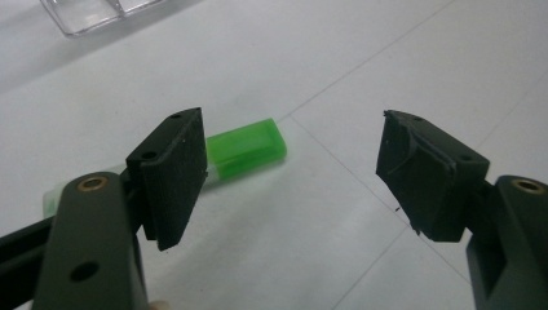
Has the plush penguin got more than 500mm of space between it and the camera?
No plush penguin in view.
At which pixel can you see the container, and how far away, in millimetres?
(97,14), 218mm
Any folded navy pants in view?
No.
